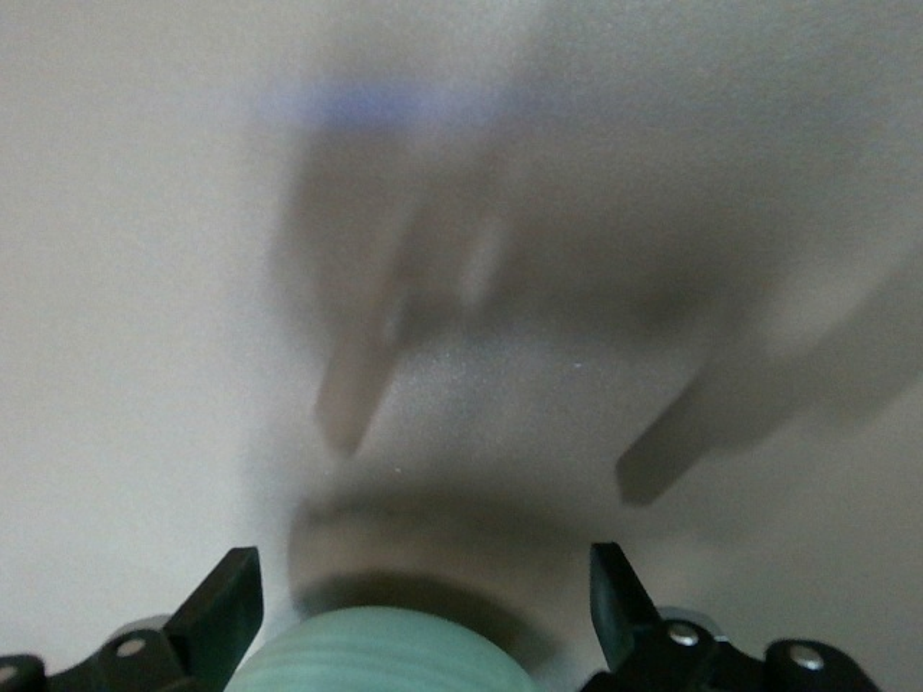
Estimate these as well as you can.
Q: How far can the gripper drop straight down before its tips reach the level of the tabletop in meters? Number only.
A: 0.016
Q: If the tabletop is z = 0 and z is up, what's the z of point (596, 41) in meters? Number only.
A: 0.000
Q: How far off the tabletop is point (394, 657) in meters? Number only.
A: 0.034
